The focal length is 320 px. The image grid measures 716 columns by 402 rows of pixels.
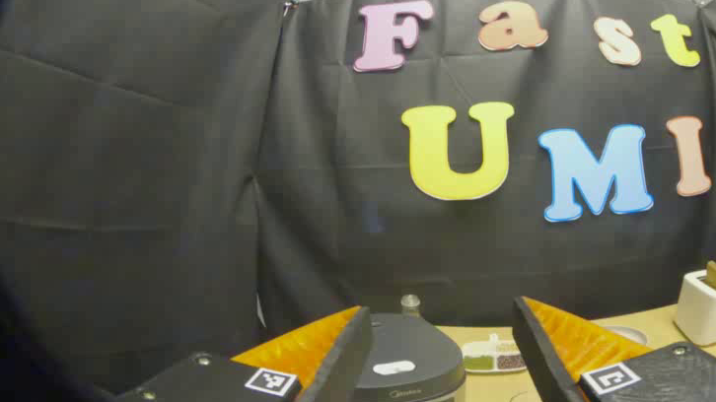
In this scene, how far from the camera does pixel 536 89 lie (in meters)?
0.818

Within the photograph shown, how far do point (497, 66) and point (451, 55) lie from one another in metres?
0.168

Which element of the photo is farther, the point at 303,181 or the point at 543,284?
the point at 303,181

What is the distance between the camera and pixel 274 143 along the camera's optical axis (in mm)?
1088

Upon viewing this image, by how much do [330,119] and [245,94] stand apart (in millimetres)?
353

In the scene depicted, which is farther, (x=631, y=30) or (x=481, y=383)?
(x=631, y=30)

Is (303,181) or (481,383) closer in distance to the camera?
(481,383)

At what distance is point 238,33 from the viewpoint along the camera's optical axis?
0.983m

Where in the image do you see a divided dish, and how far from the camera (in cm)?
[495,357], 59.8 cm

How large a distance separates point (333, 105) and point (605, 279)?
43.73 inches

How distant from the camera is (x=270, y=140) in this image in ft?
3.589

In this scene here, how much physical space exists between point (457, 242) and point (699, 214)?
865mm

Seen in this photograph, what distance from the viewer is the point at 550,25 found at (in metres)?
0.794

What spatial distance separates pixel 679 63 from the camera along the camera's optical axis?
1.907ft

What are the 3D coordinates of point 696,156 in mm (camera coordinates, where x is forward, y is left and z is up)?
(576, -1099, 105)

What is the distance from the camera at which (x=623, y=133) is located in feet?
2.293

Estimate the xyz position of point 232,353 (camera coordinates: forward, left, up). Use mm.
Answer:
(891, 456, -588)

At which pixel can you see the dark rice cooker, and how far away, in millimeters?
[401,382], 350 millimeters

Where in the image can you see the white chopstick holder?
(712, 305)

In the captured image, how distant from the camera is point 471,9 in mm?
908
